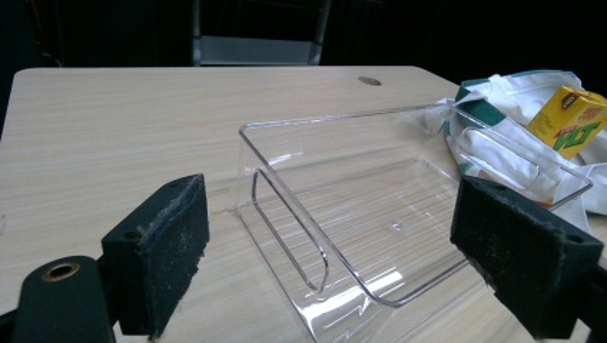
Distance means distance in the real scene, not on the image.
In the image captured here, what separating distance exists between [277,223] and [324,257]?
0.114 metres

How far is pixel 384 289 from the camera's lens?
23.7 cm

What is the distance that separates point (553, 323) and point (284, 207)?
9.12 inches

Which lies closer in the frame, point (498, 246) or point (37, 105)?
point (498, 246)

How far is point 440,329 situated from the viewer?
8.60 inches

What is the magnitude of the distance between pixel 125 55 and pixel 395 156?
1.006 m

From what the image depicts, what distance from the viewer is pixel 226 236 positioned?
9.84 inches

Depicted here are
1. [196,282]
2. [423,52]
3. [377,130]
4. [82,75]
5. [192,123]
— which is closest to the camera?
[196,282]

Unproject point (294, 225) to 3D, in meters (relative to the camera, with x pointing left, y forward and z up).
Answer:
(0.008, 0.274, -0.047)

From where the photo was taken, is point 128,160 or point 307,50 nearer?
point 128,160

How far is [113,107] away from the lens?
37.2 cm

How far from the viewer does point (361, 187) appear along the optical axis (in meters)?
0.335

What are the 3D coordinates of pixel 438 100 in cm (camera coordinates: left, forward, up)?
(-26.6, 61.1, 14.0)

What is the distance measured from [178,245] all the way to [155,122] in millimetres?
331

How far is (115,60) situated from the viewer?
3.313 feet

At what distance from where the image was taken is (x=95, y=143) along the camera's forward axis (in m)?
0.313

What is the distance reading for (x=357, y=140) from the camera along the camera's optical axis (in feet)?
1.124
